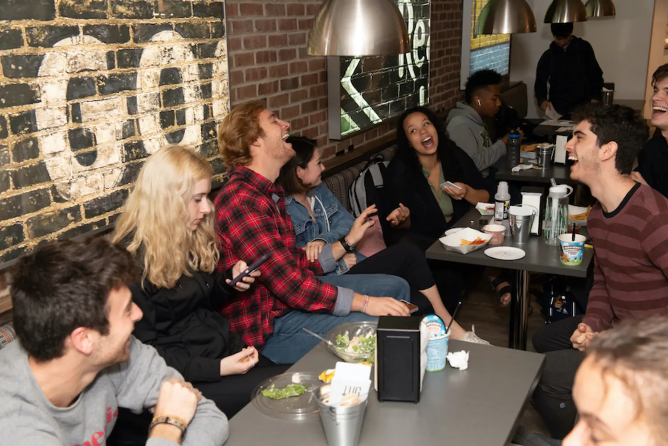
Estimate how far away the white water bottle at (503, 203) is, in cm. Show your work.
Edges: (502, 181), (501, 220)
Physical size ~ 19.3 cm
Size in the image = sqrt((502 - 501)**2 + (220 - 181)**2) = 39 px
Focal length ~ 660 px
Depth = focal length * physical size / size in the image = 660 * 19.3 / 39 = 326.6 cm
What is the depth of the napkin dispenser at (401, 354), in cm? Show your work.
Edges: (398, 316), (398, 401)
Physical size ~ 21.7 cm
Size in the image = 401 - 316 = 85 px
Depth = focal length * physical size / size in the image = 660 * 21.7 / 85 = 168.5 cm
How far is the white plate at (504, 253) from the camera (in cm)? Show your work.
Edges: (484, 253), (525, 253)
Physical size ~ 18.2 cm
Size in the image = 525 - 484 = 41 px
Depth = focal length * physical size / size in the image = 660 * 18.2 / 41 = 293.0 cm
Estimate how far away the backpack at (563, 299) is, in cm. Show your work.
Edges: (541, 297), (588, 296)
Physical size ~ 23.1 cm
Size in the image = sqrt((588 - 541)**2 + (297 - 296)**2) = 47 px
Depth = focal length * physical size / size in the image = 660 * 23.1 / 47 = 324.4 cm
